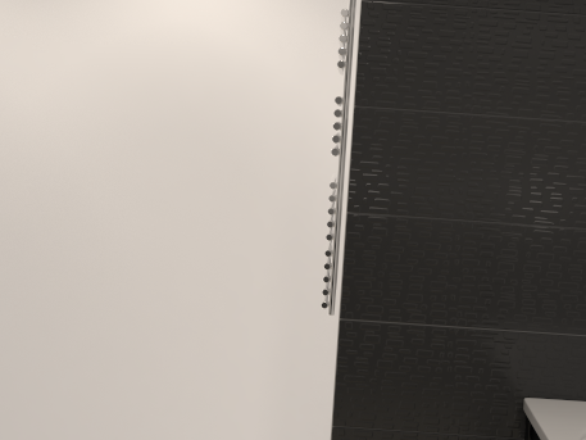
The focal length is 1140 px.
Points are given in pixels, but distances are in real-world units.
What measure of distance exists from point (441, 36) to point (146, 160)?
160cm

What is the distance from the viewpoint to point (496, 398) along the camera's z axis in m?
3.02

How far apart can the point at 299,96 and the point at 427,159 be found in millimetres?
1270

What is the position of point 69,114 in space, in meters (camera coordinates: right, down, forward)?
(-0.82, -0.39, 4.21)

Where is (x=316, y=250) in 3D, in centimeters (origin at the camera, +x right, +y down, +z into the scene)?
(9, 11, 420)

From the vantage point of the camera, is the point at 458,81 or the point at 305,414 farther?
the point at 305,414

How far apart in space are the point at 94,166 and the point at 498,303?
5.95 ft

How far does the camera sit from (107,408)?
4.30m

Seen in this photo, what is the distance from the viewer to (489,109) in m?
2.95

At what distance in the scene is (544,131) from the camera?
295 cm

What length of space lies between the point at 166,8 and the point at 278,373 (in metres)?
1.40

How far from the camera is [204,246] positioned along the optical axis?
13.9ft

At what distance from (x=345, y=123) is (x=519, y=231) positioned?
0.54m

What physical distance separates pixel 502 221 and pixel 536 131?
0.25m

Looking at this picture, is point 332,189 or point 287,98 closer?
point 332,189

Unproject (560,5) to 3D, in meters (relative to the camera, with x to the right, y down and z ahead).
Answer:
(0.70, -0.56, 2.92)

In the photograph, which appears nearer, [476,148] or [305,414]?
[476,148]

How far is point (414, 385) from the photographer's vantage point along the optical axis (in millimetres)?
3025

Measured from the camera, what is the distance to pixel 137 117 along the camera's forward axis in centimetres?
420

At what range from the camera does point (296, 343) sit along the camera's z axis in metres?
4.24

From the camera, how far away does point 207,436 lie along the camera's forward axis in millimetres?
4289
